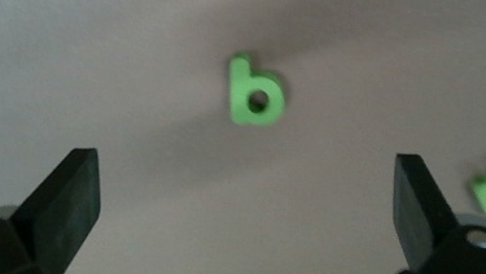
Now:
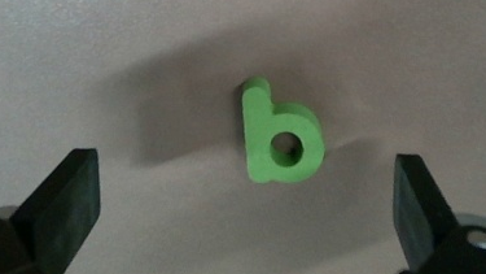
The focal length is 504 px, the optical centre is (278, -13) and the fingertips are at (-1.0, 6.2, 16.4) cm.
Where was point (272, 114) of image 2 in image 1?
[250, 77]
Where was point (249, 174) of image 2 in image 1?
[232, 118]
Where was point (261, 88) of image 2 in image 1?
[243, 59]
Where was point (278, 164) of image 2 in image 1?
[252, 111]
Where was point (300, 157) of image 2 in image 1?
[267, 107]
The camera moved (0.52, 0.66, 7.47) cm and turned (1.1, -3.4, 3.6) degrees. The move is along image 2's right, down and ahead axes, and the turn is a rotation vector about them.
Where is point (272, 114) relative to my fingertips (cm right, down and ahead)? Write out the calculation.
Same point in image 1: (250, 77)
Lens distortion: small
With the camera's turn undone = (250, 77) rotated by (-1.1, 3.4, -3.6) degrees = (286, 88)
Disparity in y = 88 - 114 = -26 px
Pixels from centre = 88 - (-13) = 101 px
Depth = (focal length * move down - pixels from centre * move ahead) / disparity = (504 * 0.66 - 101 * 7.47) / (-26) = (332.64 - 754.47) / (-26) = -421.83 / (-26) = 16.2 cm
Right of the camera = (x - centre x) * depth / focal length = (272 - 278) * 16.2 / 504 = -0.2 cm
Down from the camera = (y - centre y) * depth / focal length = (114 - (-13)) * 16.2 / 504 = 4.1 cm
Offset = (right, down, depth) - fingertips = (-0.2, 4.1, 16.2) - (-1.0, 6.2, 16.4) = (0.8, -2.1, -0.2) cm
Between the fingers? no
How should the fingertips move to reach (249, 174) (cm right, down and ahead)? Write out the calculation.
Same point in image 1: (232, 118)
Lens distortion: small
With the camera's turn undone = (232, 118) rotated by (-1.1, 3.4, -3.6) degrees = (270, 130)
Disparity in y = 130 - 174 = -44 px
Pixels from centre = 130 - (-13) = 143 px
Depth = (focal length * move down - pixels from centre * move ahead) / disparity = (504 * 0.66 - 143 * 7.47) / (-44) = (332.64 - 1068.21) / (-44) = -735.57 / (-44) = 16.7 cm
Right of the camera = (x - centre x) * depth / focal length = (249 - 278) * 16.7 / 504 = -1.0 cm
Down from the camera = (y - centre y) * depth / focal length = (174 - (-13)) * 16.7 / 504 = 6.2 cm
Offset = (right, down, depth) - fingertips = (-1.0, 6.2, 16.7) - (-1.0, 6.2, 16.4) = (0.0, 0.0, 0.3) cm
Between the fingers? yes
